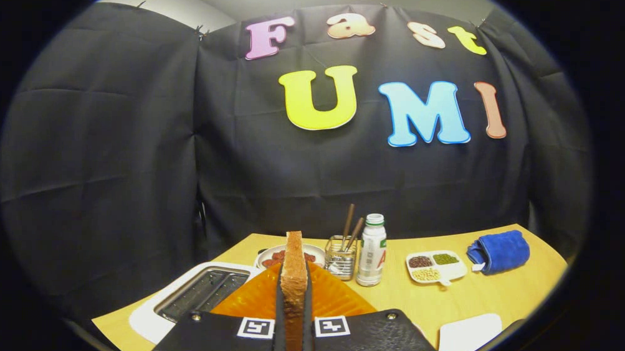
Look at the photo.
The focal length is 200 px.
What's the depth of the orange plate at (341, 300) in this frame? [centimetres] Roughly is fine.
approximately 8 cm

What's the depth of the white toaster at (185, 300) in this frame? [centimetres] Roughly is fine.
approximately 17 cm

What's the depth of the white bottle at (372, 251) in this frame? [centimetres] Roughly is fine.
approximately 38 cm

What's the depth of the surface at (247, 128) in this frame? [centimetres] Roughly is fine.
approximately 79 cm

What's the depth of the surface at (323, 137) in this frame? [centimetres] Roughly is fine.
approximately 75 cm

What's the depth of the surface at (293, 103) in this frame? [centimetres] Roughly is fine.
approximately 76 cm

